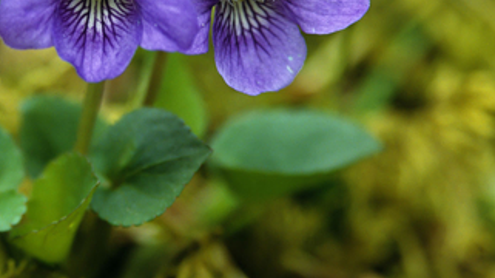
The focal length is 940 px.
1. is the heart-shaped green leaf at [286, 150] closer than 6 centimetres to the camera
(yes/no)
no
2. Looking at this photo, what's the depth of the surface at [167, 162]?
Measured from the camera, the surface at [167, 162] is 10.1 centimetres away.
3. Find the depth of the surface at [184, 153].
From the look of it, the surface at [184, 153] is 10.0 centimetres from the camera.
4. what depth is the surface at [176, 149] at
From the lens, the surface at [176, 149] is about 10.0 centimetres away.
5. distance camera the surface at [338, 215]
Seen from the camera, the surface at [338, 215] lies at a depth of 14.4 centimetres.
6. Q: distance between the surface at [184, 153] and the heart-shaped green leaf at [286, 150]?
The distance separating the surface at [184, 153] and the heart-shaped green leaf at [286, 150] is roughly 2.6 centimetres.
